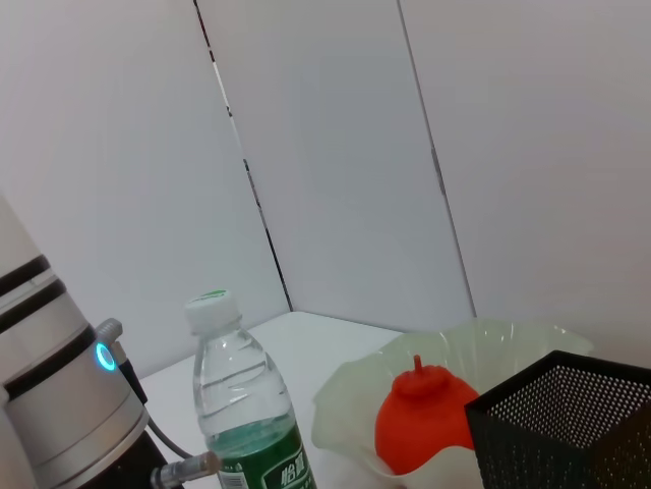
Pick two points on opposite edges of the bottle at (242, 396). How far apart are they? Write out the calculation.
Real size ≈ 5.9 cm
Opposite edges: (195, 410), (285, 384)
Size in pixels = √((285 - 195)² + (410 - 384)²) = 94 px
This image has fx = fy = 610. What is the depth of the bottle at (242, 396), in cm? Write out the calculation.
Depth = focal length × real size / size in pixels = 610 × 5.9 / 94 = 38.3 cm
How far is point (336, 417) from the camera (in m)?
0.483
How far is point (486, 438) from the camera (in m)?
0.297
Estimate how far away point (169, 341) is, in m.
0.888
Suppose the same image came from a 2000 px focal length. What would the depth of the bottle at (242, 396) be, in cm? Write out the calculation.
Depth = focal length × real size / size in pixels = 2000 × 5.9 / 94 = 125.5 cm
